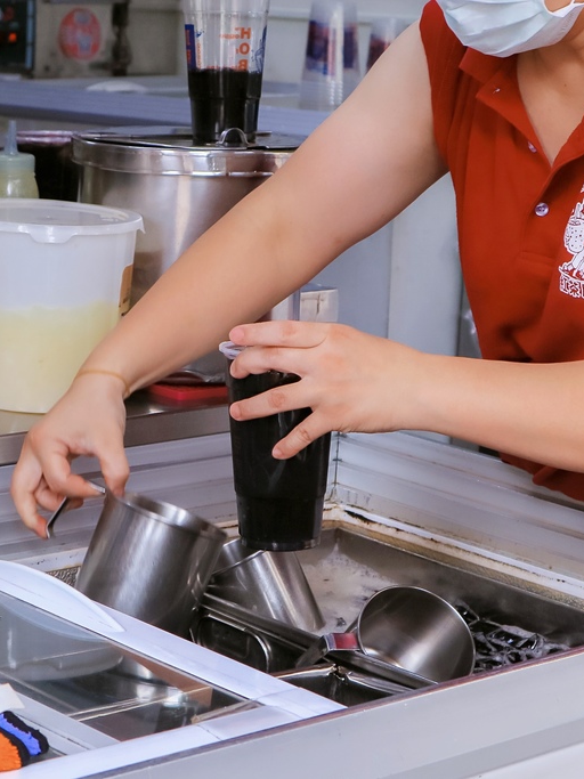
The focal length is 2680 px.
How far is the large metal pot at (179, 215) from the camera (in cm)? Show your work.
Opposite edges: (186, 127), (186, 381)
Physical size ≈ 23.0 cm
Size in pixels = 381 − 127 = 254 px
Depth = focal length × physical size ÷ size in pixels = 2680 × 23.0 ÷ 254 = 242.7 cm
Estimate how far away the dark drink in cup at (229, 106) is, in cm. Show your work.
Opposite edges: (226, 68), (226, 142)
Physical size ≈ 6.9 cm
Size in pixels = 142 − 68 = 74 px
Depth = focal length × physical size ÷ size in pixels = 2680 × 6.9 ÷ 74 = 249.9 cm
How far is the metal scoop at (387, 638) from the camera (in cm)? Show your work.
Opposite edges: (308, 647), (474, 665)
Physical size ≈ 12.6 cm
Size in pixels = √((474 − 308)² + (665 − 647)²) = 167 px
Depth = focal length × physical size ÷ size in pixels = 2680 × 12.6 ÷ 167 = 202.2 cm
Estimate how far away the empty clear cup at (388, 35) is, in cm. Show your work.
Opposite edges: (409, 20), (366, 69)
Physical size ≈ 9.4 cm
Size in pixels = √((409 − 366)² + (69 − 20)²) = 65 px
Depth = focal length × physical size ÷ size in pixels = 2680 × 9.4 ÷ 65 = 387.6 cm
